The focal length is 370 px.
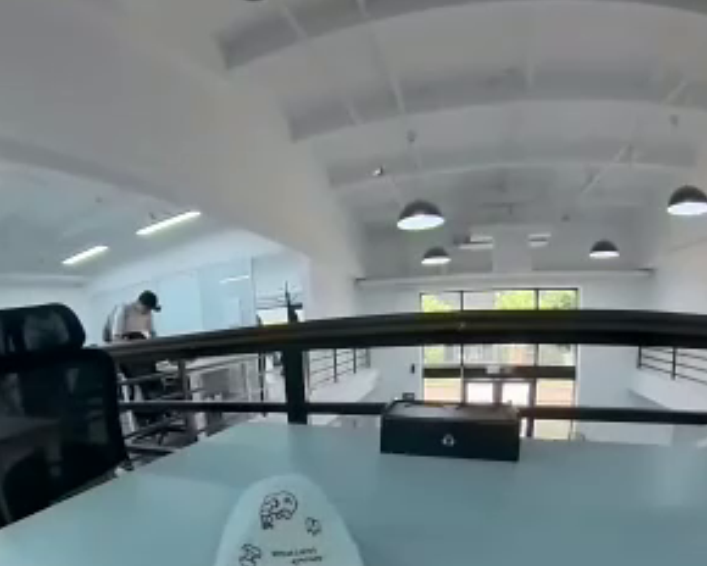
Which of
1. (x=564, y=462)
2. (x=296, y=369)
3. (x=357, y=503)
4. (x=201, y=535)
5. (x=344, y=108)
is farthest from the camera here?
(x=344, y=108)

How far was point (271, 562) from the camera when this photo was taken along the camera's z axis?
25.1 centimetres

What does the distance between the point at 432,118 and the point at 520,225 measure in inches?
101.26

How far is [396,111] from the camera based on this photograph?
182.20 inches

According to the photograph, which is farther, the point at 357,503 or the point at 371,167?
the point at 371,167

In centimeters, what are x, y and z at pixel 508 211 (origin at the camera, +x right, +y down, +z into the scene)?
(247.5, -122.6, 623.3)

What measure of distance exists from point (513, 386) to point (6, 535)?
6686 mm

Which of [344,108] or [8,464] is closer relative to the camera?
[8,464]

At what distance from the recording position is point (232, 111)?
3.879m

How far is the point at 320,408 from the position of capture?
977 mm

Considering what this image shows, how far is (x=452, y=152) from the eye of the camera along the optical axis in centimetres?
536.7

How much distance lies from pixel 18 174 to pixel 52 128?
2.275 metres

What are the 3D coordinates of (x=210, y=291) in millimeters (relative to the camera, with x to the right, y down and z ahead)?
(-2233, 54, 5704)

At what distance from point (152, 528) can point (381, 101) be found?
4990 mm

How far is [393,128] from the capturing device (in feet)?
16.256

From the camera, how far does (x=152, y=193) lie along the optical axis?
2.813 metres

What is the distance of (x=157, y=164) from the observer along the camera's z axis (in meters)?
2.757

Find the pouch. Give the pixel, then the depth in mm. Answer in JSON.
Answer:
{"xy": [284, 540], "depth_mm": 274}
